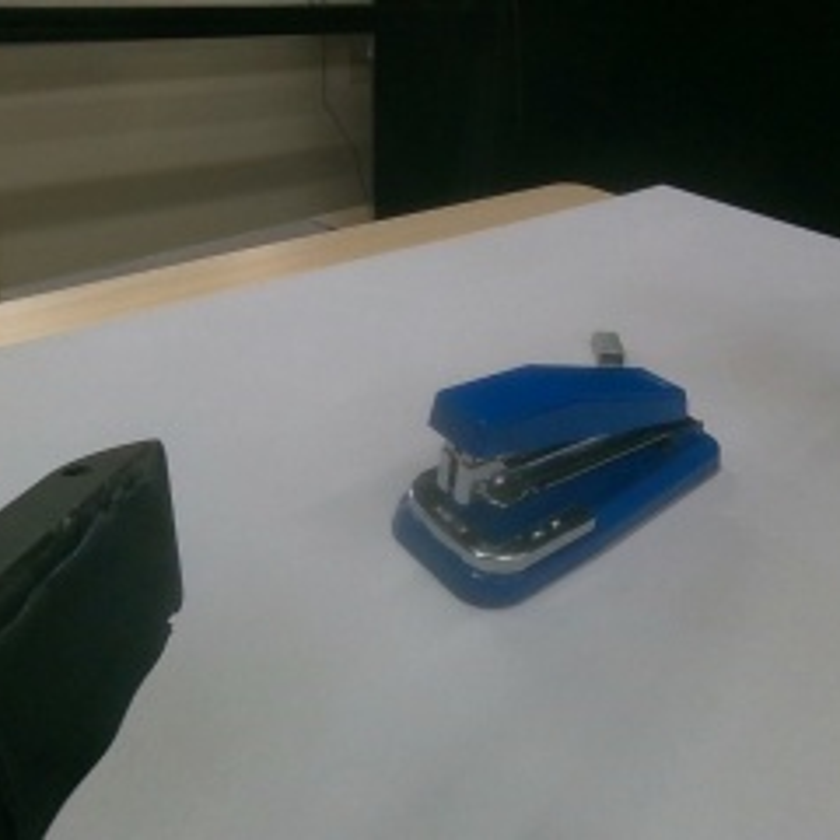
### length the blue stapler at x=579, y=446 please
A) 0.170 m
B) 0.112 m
B) 0.112 m

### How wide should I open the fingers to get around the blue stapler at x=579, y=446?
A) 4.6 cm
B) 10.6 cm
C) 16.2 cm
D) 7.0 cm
D) 7.0 cm

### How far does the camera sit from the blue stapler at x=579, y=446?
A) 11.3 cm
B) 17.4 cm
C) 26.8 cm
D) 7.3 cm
C) 26.8 cm

